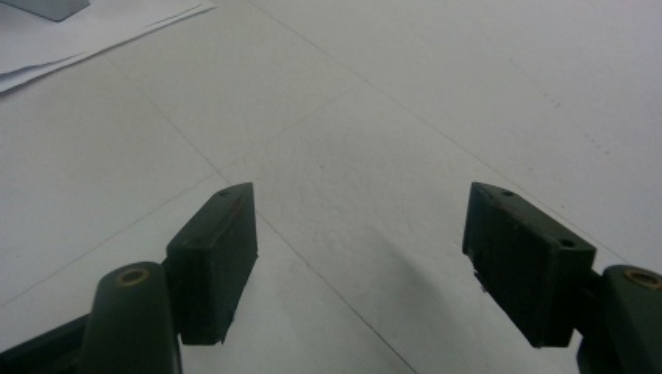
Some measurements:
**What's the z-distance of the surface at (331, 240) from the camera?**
roughly 5.0 inches

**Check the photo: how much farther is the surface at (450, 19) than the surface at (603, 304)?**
roughly 6.5 inches

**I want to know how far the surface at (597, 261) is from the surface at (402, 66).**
roughly 5.2 inches

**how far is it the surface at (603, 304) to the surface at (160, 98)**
roughly 6.8 inches

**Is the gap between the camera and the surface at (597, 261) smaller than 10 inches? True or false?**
true

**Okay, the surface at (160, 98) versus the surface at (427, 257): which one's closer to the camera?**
the surface at (427, 257)

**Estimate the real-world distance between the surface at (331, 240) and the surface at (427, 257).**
roughly 1.4 inches

